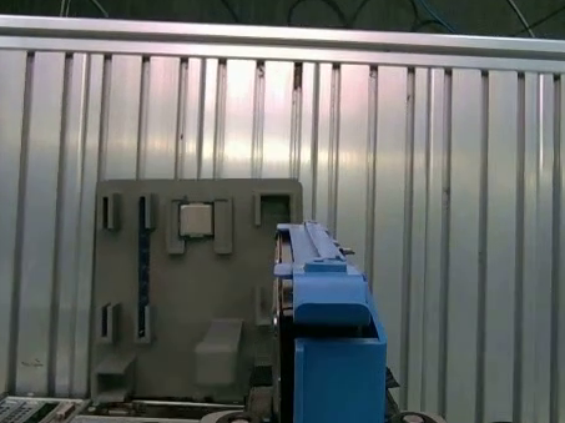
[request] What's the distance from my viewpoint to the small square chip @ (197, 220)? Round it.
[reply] Roughly 0.49 m
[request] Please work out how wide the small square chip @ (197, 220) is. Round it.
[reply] Roughly 0.03 m
